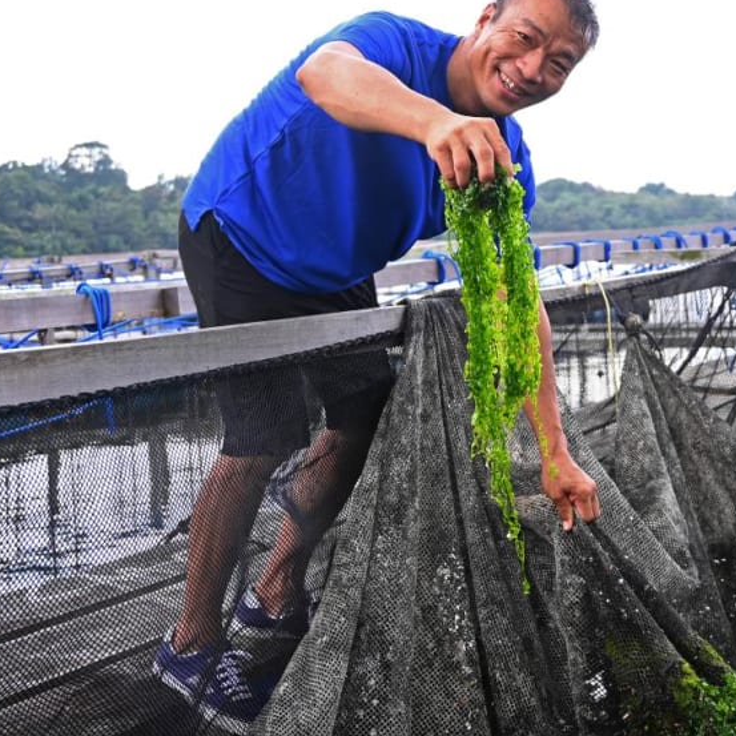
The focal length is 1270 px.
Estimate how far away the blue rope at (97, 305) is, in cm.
684.4
